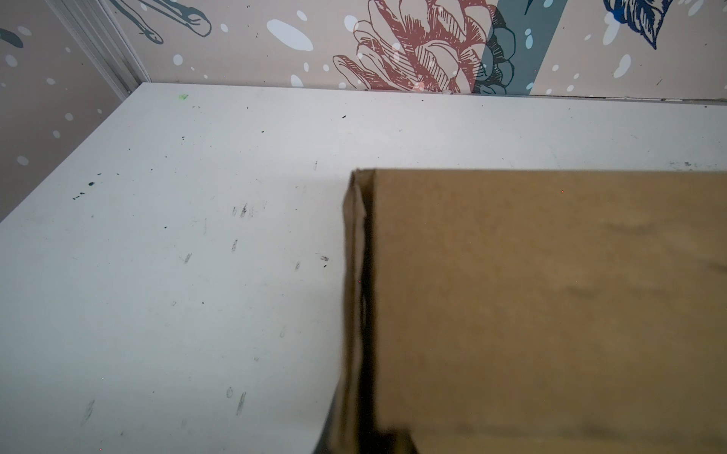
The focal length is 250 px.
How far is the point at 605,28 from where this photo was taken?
337mm

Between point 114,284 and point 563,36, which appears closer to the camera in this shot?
point 114,284

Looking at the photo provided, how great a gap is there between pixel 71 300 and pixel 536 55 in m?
0.583

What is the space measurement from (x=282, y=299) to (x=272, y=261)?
35 mm

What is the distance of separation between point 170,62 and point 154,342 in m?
0.416

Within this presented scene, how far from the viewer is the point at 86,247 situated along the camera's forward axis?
23.4 cm

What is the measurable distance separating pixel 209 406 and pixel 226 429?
0.060 feet

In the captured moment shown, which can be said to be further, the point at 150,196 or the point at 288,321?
the point at 150,196

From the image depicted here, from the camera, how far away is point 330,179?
27.9 centimetres

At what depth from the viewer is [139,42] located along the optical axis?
38.8cm

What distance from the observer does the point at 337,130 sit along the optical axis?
325 mm

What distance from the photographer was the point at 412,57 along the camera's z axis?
0.379m

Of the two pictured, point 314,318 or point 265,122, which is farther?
point 265,122

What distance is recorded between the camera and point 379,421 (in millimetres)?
65

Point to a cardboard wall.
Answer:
(551, 294)

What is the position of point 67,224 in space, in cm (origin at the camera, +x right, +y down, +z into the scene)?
(-28.7, 0.3, 24.9)

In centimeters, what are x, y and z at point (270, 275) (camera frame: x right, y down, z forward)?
(-7.8, 4.3, 21.8)

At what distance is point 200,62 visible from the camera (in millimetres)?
403
